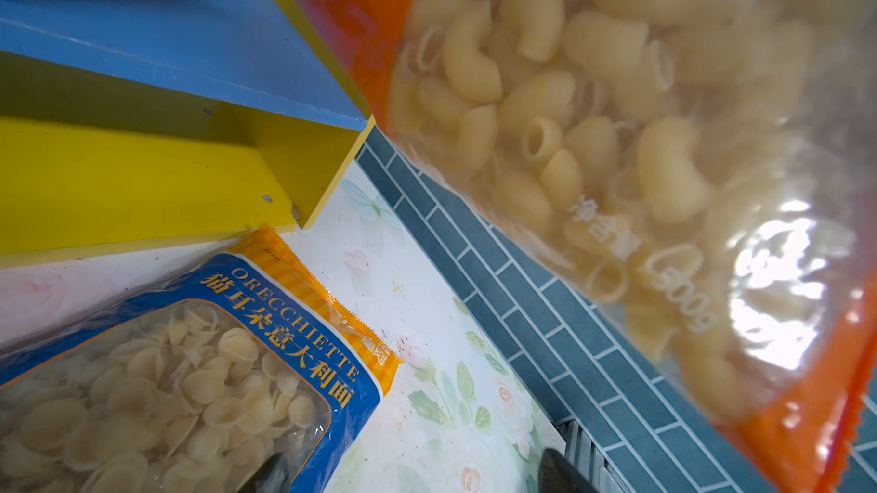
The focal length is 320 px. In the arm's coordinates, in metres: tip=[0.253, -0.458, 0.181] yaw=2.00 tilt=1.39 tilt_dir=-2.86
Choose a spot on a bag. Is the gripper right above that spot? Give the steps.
Bag: pixel (162, 386)
Going straight down, the gripper lands: below the image
Offset right in the image ≈ -0.070 m
Offset up in the image ≈ 0.061 m
Image right, in the arm's axes = (cos(yaw), sin(yaw)) = (cos(2.00), sin(2.00)) = (-0.416, 0.909)
Image up, in the arm's axes = (-sin(yaw), cos(yaw)) = (-0.909, -0.416)
Move = offset right × image right + offset up × image up = -0.070 × (-0.416, 0.909) + 0.061 × (-0.909, -0.416) = (-0.026, -0.089) m
Goal = tip + move = (0.253, -0.458) + (-0.026, -0.089) = (0.227, -0.547) m
Length of the move = √((-0.026)² + (-0.089)²) = 0.093 m
Lined up (within 0.02 m)? 0.093 ≥ 0.02, so no
